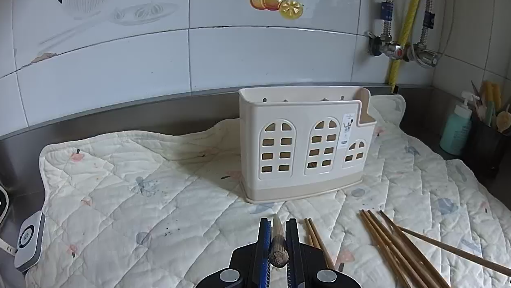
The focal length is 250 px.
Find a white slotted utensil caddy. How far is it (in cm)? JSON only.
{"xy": [305, 139], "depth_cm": 31.1}
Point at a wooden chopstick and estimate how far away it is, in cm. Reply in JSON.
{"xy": [398, 234], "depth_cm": 29.9}
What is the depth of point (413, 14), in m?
0.433
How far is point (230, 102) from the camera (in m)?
0.408
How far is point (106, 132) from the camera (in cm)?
33.7
